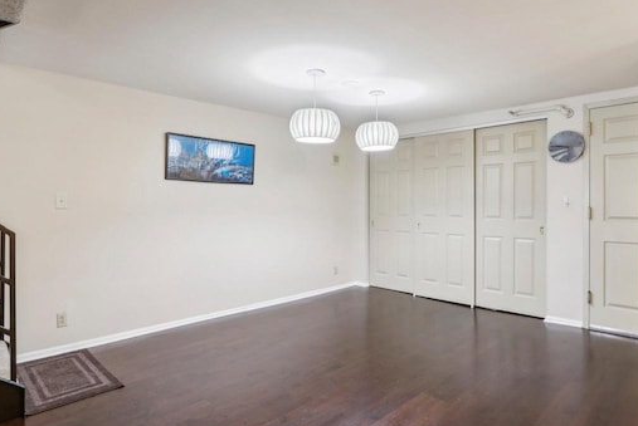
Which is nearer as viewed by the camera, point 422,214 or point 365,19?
point 365,19

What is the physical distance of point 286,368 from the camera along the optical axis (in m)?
2.81

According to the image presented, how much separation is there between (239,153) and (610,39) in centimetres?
326

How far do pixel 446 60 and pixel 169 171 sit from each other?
2.58 m

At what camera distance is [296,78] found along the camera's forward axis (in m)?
3.10

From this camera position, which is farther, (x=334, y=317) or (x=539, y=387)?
(x=334, y=317)

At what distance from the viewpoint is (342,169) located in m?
5.34

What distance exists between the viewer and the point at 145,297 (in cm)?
357

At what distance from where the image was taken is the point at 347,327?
147 inches

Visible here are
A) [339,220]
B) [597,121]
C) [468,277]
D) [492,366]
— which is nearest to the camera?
[492,366]

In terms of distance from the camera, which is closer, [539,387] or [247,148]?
[539,387]

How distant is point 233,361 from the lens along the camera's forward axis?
2.94m

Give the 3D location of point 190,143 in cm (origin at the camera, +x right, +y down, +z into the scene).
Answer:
(-124, -67, 381)

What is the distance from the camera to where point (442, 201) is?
15.3 feet

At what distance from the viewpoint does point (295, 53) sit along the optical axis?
258 cm

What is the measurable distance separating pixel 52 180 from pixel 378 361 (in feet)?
9.31

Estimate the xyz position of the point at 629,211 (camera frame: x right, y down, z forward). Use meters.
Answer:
(2.77, -0.01, 3.41)

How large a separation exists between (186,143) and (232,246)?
3.79ft

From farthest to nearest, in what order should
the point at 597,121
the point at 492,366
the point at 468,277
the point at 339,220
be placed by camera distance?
1. the point at 339,220
2. the point at 468,277
3. the point at 597,121
4. the point at 492,366

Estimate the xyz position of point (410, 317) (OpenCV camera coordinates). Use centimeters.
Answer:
(95, 108, 404)

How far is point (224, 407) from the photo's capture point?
7.47 ft

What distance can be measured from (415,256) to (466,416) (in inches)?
113

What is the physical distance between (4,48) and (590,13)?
11.6ft
